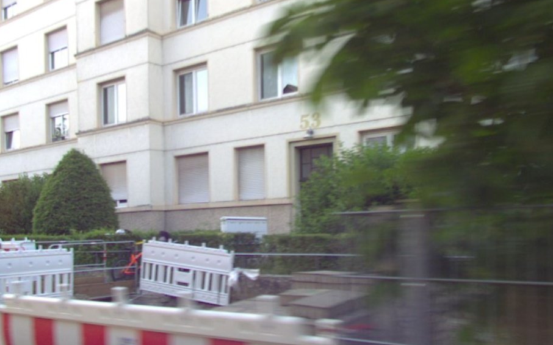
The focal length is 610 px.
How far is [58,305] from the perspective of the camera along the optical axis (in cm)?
876

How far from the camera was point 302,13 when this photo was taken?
1.57 m

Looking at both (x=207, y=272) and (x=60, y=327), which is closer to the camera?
(x=60, y=327)

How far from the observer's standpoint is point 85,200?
658 inches

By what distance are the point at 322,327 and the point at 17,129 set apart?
22943mm

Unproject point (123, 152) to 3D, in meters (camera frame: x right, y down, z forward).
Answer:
(-5.59, -0.72, 21.88)

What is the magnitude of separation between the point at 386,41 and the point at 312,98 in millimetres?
245

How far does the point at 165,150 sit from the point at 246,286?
12.0 meters

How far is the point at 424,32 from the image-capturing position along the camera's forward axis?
1.89 meters

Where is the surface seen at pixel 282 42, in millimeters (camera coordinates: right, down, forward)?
(11, -329, 1678)

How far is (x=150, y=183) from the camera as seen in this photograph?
21029mm

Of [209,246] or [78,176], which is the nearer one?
[209,246]

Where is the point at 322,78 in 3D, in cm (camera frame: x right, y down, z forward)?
(12, -24, 170)

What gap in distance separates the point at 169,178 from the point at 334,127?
6642 millimetres

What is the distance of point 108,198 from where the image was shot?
1737 cm

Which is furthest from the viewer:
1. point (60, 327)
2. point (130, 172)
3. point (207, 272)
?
point (130, 172)

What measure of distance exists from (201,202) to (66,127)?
8932 mm

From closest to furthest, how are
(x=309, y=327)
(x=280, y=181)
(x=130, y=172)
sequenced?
1. (x=309, y=327)
2. (x=280, y=181)
3. (x=130, y=172)

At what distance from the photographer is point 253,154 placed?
19635mm

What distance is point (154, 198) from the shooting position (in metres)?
21.1

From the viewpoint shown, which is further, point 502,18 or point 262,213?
point 262,213

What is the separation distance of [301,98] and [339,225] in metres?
9.80

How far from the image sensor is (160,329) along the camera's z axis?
814 cm
